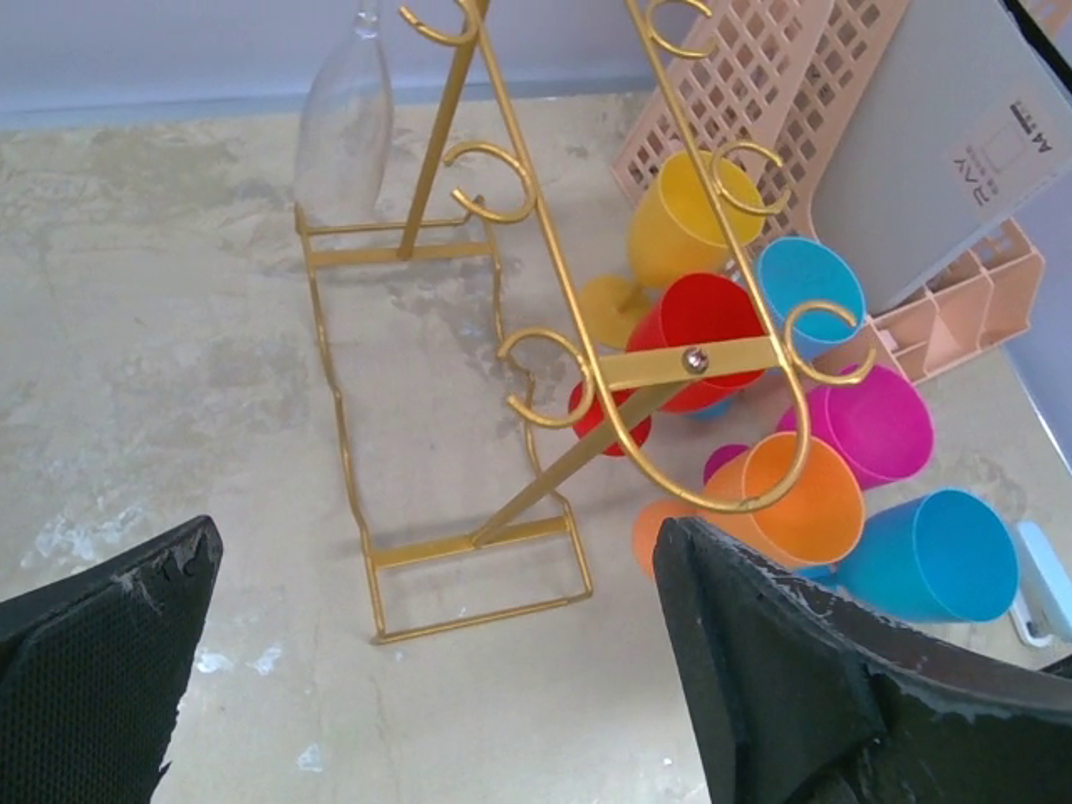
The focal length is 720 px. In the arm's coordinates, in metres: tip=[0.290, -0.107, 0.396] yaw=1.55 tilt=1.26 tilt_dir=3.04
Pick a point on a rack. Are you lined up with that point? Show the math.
Rack: at (654, 372)
Spot straight below the gripper: (344, 667)
Gap right in the picture: about 0.075 m
Gap up in the picture: about 0.070 m
Picture right, in the arm's axes = (cos(yaw), sin(yaw)) = (cos(1.55), sin(1.55)) = (0.021, 1.000)
Picture up, in the arm's axes = (-sin(yaw), cos(yaw)) = (-1.000, 0.021)
Move = gap right * picture right + gap up * picture up = 0.075 * (0.021, 1.000) + 0.070 * (-1.000, 0.021) = (-0.068, 0.076) m
Target = tip + move = (0.290, -0.107) + (-0.068, 0.076) = (0.222, -0.031) m
Length of the move = sqrt((-0.068)^2 + 0.076^2) = 0.102 m
Lined up (within 0.02 m)? 0.102 >= 0.02, so no
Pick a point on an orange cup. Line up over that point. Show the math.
Orange cup: at (806, 528)
Spot straight below the gripper: (344, 667)
Gap right in the picture: about 0.285 m
Gap up in the picture: about 0.083 m
Picture right, in the arm's axes = (cos(yaw), sin(yaw)) = (cos(1.55), sin(1.55)) = (0.021, 1.000)
Picture up, in the arm's axes = (-sin(yaw), cos(yaw)) = (-1.000, 0.021)
Move = gap right * picture right + gap up * picture up = 0.285 * (0.021, 1.000) + 0.083 * (-1.000, 0.021) = (-0.077, 0.287) m
Target = tip + move = (0.290, -0.107) + (-0.077, 0.287) = (0.213, 0.180) m
Length of the move = sqrt((-0.077)^2 + 0.287^2) = 0.297 m
Lined up to begin with (within 0.02 m)? 0.297 >= 0.02, so no
